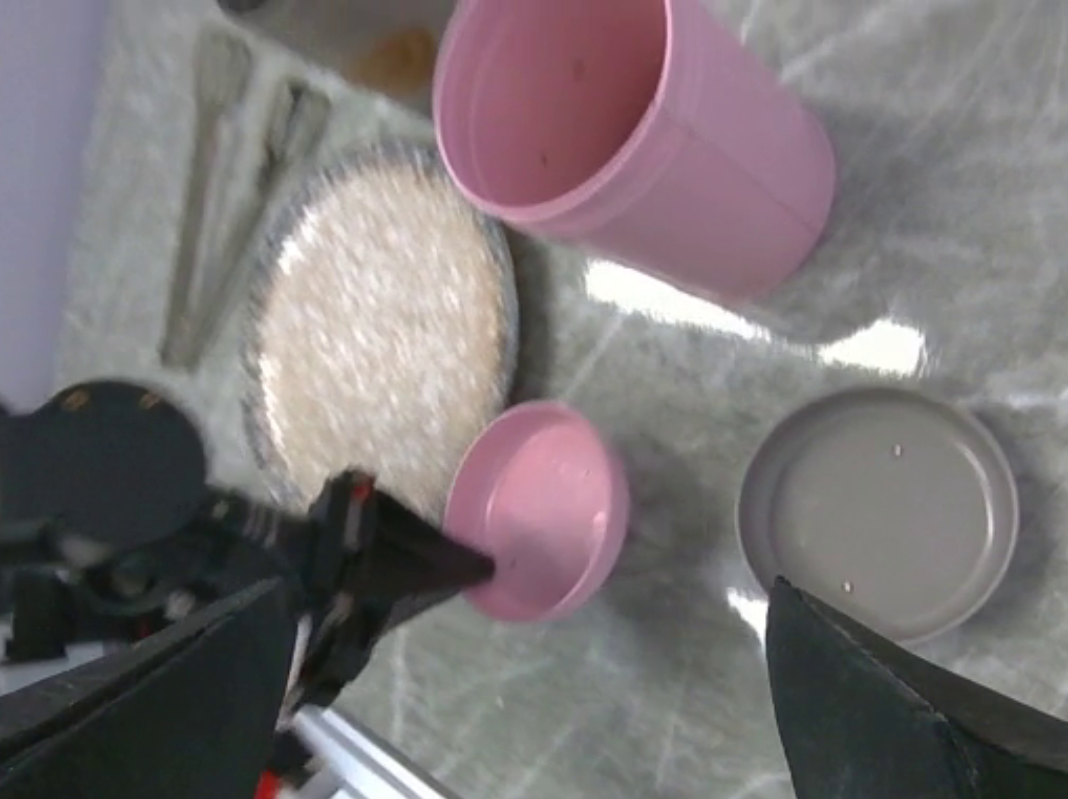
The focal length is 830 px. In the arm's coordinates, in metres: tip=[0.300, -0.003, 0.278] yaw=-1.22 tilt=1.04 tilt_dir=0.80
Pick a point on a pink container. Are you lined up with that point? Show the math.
Pink container: at (714, 141)
Going straight down, the gripper lands at: (910, 549)
Offset right in the image: about -0.035 m
Offset up in the image: about 0.147 m
Image right, in the arm's axes = (cos(yaw), sin(yaw)) = (cos(-1.22), sin(-1.22)) = (0.344, -0.939)
Image up, in the arm's axes = (-sin(yaw), cos(yaw)) = (0.939, 0.344)
Move = offset right * image right + offset up * image up = -0.035 * (0.344, -0.939) + 0.147 * (0.939, 0.344) = (0.126, 0.083) m
New position = tip + move = (0.300, -0.003) + (0.126, 0.083) = (0.426, 0.080) m
Distance to move = sqrt(0.126^2 + 0.083^2) = 0.151 m
Lined up (within 0.02 m)? 0.151 >= 0.02, so no
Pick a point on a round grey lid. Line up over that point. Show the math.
Round grey lid: at (878, 498)
Going straight down, the gripper lands at: (910, 549)
Offset right in the image: about -0.013 m
Offset up in the image: about 0.023 m
Image right, in the arm's axes = (cos(yaw), sin(yaw)) = (cos(-1.22), sin(-1.22)) = (0.344, -0.939)
Image up, in the arm's axes = (-sin(yaw), cos(yaw)) = (0.939, 0.344)
Move = offset right * image right + offset up * image up = -0.013 * (0.344, -0.939) + 0.023 * (0.939, 0.344) = (0.017, 0.020) m
New position = tip + move = (0.300, -0.003) + (0.017, 0.020) = (0.317, 0.017) m
Distance to move = sqrt(0.017^2 + 0.020^2) = 0.026 m
Lined up before moving (within 0.02 m)? 0.026 >= 0.02, so no
